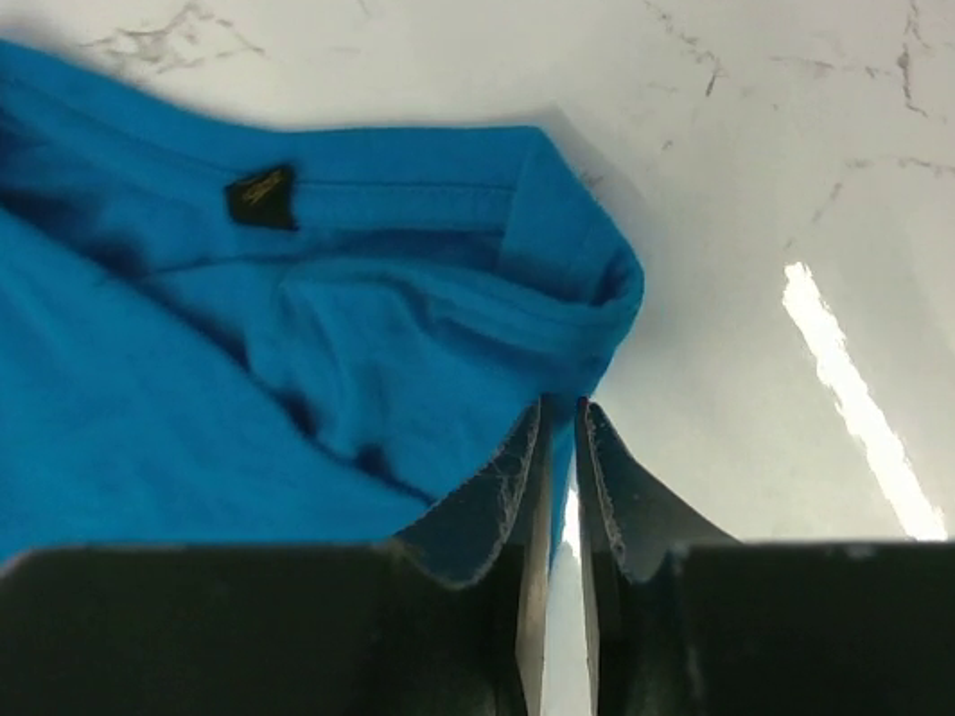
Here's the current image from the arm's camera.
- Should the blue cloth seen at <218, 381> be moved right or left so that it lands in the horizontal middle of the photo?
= right
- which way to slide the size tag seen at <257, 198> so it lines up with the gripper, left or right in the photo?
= right
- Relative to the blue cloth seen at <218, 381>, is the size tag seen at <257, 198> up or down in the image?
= up
